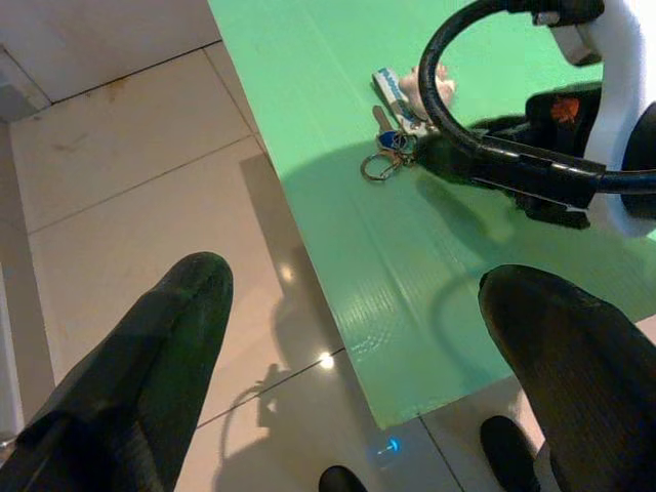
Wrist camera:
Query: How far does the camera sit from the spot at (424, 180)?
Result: 250 mm from the camera.
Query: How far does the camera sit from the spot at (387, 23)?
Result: 323 mm from the camera.
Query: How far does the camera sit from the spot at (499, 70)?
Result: 286 mm from the camera.
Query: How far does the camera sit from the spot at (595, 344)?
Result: 67 mm from the camera.
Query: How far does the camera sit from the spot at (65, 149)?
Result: 934 mm from the camera.
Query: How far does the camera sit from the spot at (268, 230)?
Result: 834 mm from the camera.
